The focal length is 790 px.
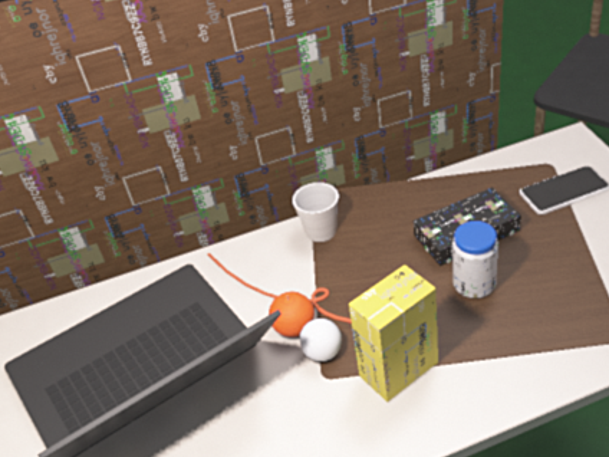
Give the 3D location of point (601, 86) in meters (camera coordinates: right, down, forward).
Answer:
(0.839, -0.401, 2.169)

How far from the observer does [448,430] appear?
3.553 ft

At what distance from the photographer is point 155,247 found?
1.84m

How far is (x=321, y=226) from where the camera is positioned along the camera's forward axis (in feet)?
4.46

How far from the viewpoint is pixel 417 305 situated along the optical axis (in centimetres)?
104.5

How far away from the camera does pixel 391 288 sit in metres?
1.06

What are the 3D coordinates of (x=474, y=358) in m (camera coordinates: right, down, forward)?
(0.255, 0.195, 1.163)

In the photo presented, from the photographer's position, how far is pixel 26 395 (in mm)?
1222

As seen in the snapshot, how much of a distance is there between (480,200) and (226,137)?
608 millimetres

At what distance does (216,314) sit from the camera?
4.224 feet

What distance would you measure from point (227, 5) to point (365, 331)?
2.512 feet

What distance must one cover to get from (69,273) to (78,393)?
63.5 cm

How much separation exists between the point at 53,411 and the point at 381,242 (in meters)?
0.59

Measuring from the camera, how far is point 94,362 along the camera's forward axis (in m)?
1.25

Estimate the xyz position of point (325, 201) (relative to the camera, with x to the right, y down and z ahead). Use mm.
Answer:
(38, -47, 1401)

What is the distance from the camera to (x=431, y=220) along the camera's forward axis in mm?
1337

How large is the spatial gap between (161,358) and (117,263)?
638mm
